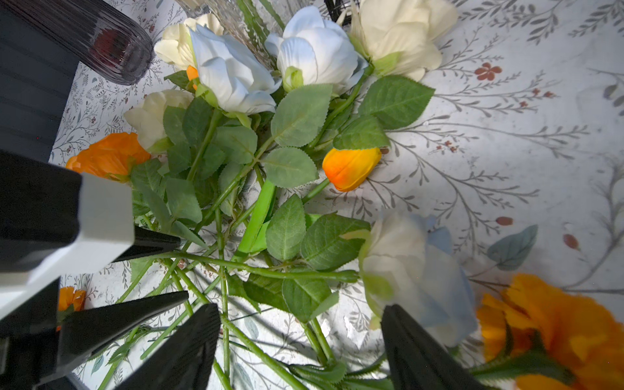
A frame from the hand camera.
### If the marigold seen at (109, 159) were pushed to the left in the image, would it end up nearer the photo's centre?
No.

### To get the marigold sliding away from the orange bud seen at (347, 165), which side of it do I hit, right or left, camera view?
Right.

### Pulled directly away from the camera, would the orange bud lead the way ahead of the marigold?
No.

